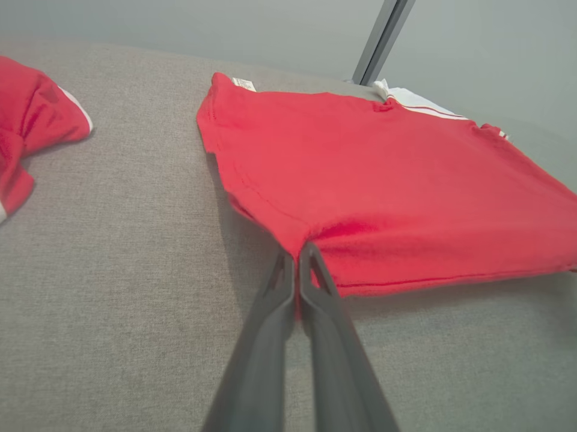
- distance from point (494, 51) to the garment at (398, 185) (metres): 0.731
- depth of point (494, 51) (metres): 0.729
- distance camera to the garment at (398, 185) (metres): 0.280
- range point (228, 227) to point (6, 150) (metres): 0.168
